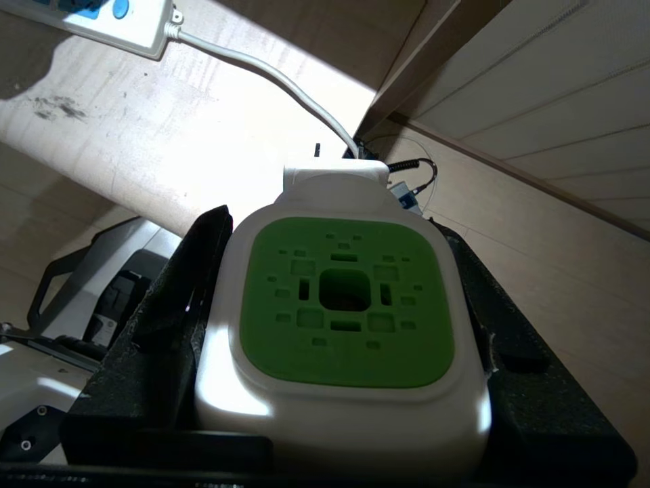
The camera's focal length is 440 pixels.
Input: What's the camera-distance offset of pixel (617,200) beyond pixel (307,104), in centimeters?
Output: 64.2
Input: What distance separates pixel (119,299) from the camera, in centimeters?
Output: 87.5
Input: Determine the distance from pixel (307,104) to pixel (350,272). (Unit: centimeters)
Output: 34.2
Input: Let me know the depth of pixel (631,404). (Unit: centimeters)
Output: 124.4
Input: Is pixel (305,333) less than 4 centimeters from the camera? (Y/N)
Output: N.
